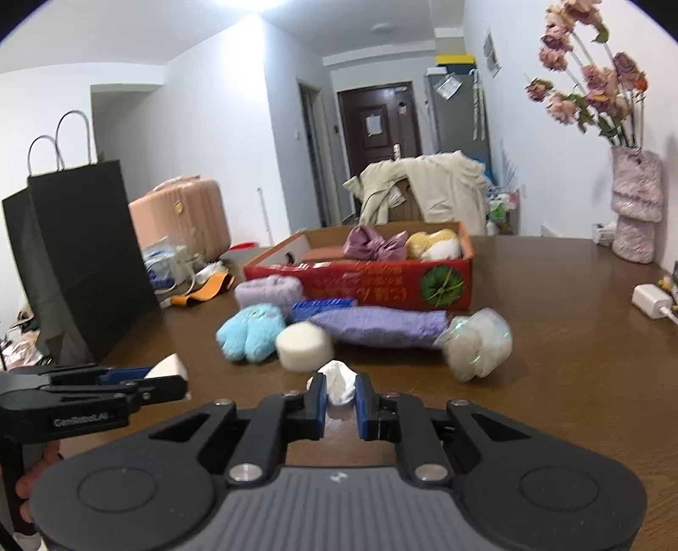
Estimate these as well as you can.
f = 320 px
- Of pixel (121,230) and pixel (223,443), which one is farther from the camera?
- Pixel (121,230).
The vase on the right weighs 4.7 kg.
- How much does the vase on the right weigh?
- The vase on the right weighs 4.7 kg.
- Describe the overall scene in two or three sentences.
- A black gripper with two blue-tipped jaws is in the foreground, with a crumpled white item at its tips, and a second gripper is visible on the left. Ahead is a brown table holding a red box, several soft-looking items, a black bag and a vase of flowers. Behind it are white walls, a chair with a light-coloured garment over it and a dark door.
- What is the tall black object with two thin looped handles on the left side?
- It is a black shopping bag.
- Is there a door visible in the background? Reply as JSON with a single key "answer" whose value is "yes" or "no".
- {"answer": "yes"}
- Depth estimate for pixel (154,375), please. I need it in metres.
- 0.203 m.
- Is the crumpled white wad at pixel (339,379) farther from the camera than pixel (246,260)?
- No.
